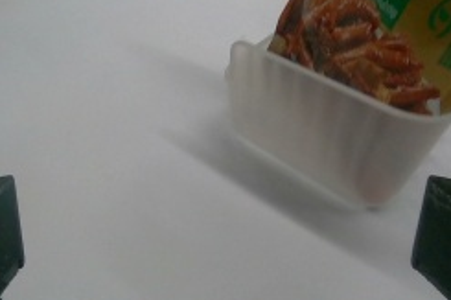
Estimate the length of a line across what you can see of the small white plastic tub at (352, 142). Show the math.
Actual span ≈ 13.0 cm
Edges: (230, 104), (429, 150)
Span in the image = sqrt((429 - 230)^2 + (150 - 104)^2) = 204 px
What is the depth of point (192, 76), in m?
0.369
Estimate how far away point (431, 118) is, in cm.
19.7
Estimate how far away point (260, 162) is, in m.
0.296
